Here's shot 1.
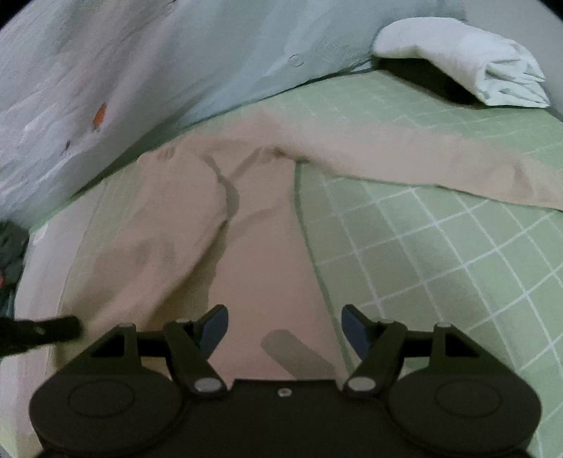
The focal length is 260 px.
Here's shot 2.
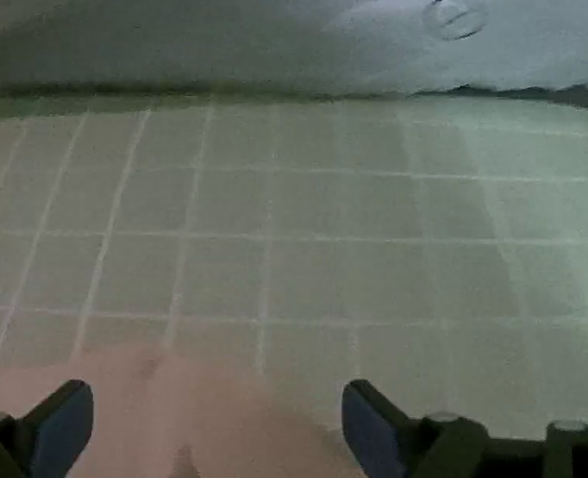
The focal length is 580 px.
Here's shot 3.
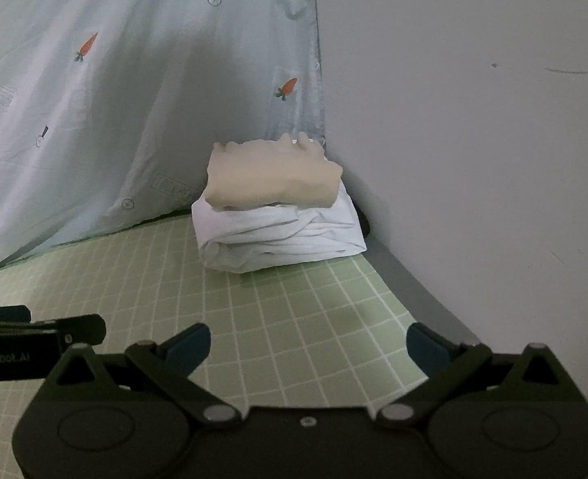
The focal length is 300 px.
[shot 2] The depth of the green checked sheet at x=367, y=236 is 28.1 cm.
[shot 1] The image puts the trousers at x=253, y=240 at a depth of 24.4 cm.
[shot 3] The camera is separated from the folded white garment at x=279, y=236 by 41.1 cm.
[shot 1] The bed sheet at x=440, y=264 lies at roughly 17.6 cm from the camera.
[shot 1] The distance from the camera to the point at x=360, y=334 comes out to 10.0 cm.
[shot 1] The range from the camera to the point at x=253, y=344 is 18.1 cm.
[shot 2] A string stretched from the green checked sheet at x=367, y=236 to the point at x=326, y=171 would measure 5.1 cm.
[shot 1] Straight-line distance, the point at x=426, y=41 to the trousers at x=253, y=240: 39.3 cm.
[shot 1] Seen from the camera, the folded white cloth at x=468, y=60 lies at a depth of 21.8 cm.
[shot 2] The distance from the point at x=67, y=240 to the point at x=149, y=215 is 4.4 cm.
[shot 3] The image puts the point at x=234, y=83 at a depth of 55.7 cm.
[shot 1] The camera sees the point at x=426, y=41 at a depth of 27.1 cm.
